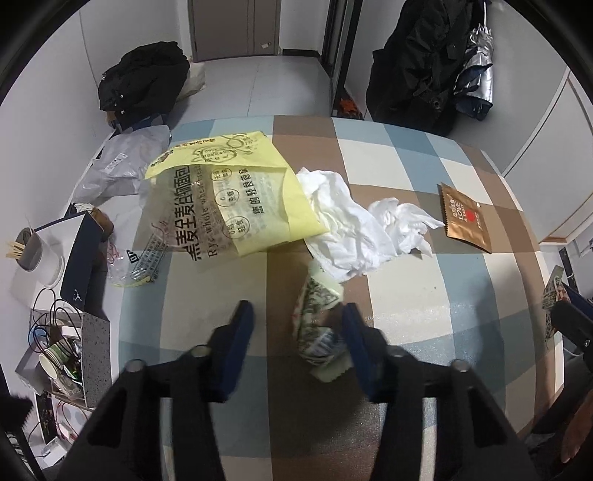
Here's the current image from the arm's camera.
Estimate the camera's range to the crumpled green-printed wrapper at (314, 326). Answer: 11.1 centimeters.
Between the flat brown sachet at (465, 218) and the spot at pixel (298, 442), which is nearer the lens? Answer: The spot at pixel (298, 442).
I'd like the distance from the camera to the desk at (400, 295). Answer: 13.5 centimeters.
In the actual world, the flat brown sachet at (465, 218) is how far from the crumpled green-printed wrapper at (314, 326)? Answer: 17.1 centimeters.
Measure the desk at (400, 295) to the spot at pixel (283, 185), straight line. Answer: 10.1 centimeters.
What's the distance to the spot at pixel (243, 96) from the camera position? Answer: 105.3 centimeters.
